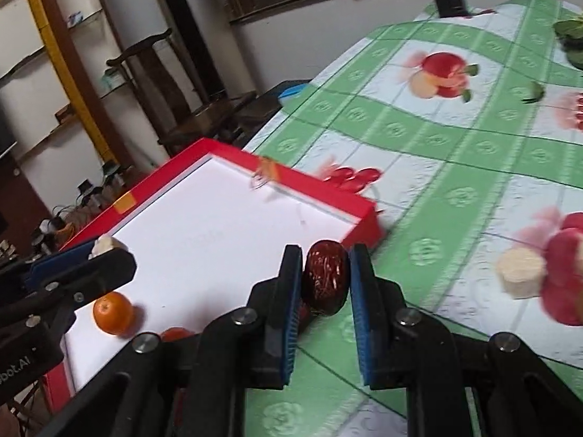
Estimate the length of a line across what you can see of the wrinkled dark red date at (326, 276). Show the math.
True size ≈ 2.7 cm
Edge pixels: (324, 315), (328, 239)
Apparent size = √((328 - 324)² + (315 - 239)²) = 76 px
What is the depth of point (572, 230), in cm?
16.4
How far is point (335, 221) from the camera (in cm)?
24.1
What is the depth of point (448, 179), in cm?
24.9
